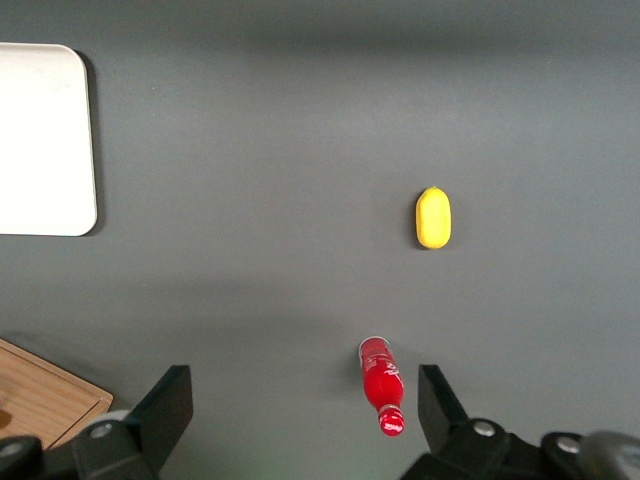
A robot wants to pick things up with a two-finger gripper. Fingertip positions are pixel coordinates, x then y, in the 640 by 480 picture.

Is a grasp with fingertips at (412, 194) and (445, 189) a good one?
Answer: Yes

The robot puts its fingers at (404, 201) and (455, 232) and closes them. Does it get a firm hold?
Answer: Yes

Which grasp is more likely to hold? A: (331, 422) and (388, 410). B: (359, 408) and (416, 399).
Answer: B

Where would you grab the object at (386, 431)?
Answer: [[367, 416], [409, 403]]

